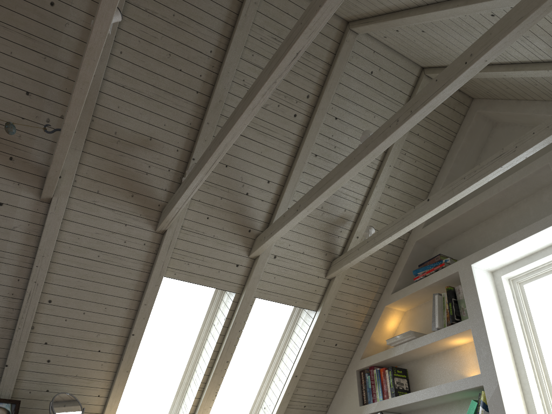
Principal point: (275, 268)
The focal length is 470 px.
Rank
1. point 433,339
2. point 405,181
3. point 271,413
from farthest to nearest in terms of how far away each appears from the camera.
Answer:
point 271,413, point 405,181, point 433,339

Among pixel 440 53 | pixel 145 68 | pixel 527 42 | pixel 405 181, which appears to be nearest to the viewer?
pixel 527 42

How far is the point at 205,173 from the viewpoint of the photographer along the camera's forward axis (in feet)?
7.34

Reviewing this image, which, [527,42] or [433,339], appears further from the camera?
[433,339]

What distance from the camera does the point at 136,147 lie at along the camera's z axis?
2.48m

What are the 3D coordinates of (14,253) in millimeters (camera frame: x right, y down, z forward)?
(-1348, -80, 2442)

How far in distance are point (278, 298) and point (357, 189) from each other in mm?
882

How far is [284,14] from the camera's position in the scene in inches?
99.2

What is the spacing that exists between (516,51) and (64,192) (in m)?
2.29

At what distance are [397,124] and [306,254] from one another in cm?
128

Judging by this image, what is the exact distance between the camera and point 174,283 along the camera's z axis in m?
3.12

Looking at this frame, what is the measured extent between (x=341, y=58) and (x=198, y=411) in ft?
7.87

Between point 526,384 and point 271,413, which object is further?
point 271,413

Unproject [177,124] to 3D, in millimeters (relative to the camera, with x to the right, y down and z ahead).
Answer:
(-525, -767, 2518)

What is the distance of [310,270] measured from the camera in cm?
319

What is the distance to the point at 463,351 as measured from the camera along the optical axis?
304 cm

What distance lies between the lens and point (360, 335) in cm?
358

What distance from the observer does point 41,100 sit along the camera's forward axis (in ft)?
7.36

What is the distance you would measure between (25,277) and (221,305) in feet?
3.91

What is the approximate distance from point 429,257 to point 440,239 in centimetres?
18

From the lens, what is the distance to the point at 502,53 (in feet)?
7.56

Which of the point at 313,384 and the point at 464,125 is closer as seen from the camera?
the point at 464,125

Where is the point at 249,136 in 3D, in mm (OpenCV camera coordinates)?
(-152, -752, 2692)
